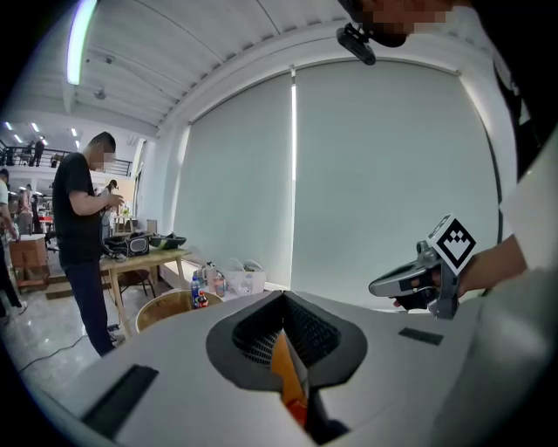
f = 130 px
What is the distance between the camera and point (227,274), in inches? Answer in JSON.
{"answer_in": 39.8}
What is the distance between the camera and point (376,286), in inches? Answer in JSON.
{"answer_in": 6.7}
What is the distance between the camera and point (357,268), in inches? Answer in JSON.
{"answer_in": 28.9}
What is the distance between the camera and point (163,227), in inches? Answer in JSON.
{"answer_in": 58.1}
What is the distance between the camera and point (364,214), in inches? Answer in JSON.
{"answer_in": 28.3}
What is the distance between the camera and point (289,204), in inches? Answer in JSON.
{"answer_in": 36.4}
